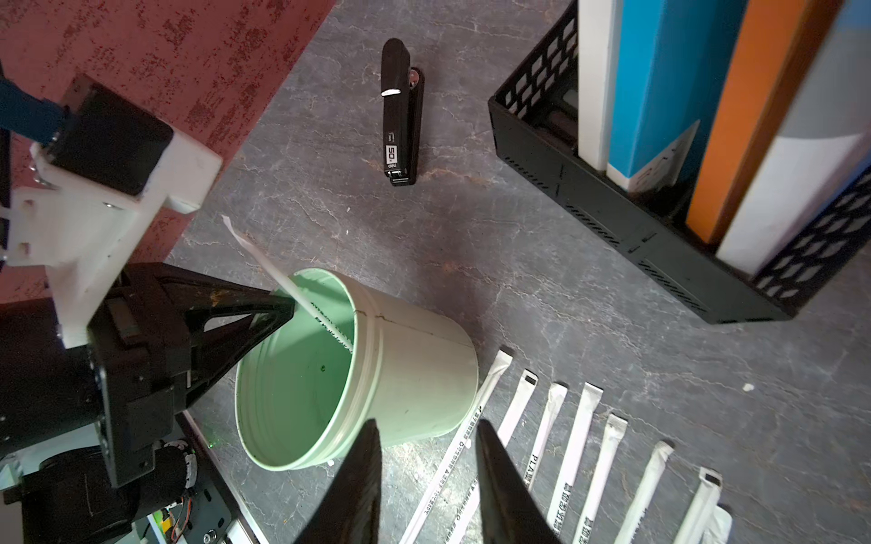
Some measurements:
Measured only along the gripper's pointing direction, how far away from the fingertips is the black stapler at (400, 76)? 33.8 cm ahead.
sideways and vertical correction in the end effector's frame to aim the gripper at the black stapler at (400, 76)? Shift 3.6 cm left and 11.3 cm up.
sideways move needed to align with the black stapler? It comes to 3.6 cm left.
